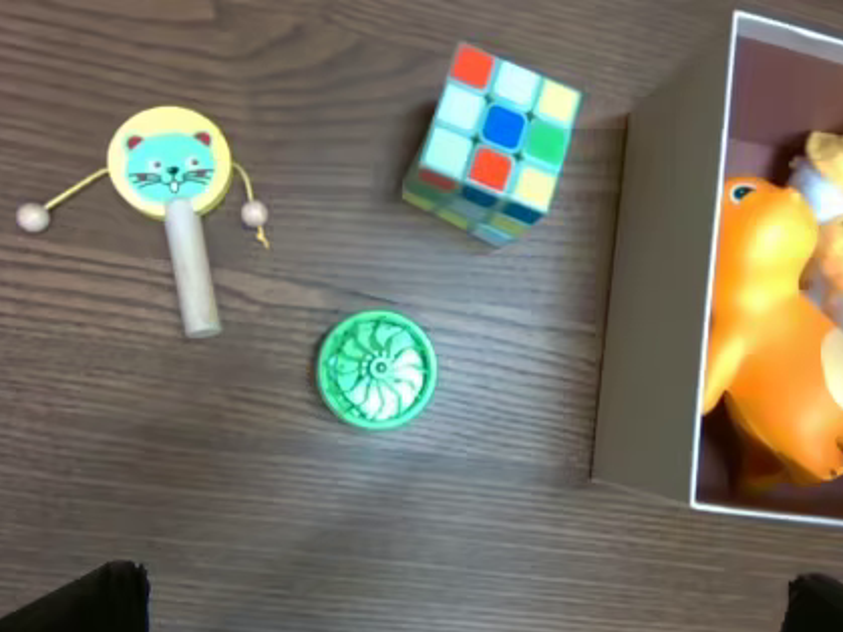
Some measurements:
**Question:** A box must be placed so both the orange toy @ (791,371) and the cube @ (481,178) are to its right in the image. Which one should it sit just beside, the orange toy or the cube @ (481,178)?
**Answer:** The cube

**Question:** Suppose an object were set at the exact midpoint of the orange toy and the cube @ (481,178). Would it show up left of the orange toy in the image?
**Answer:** Yes

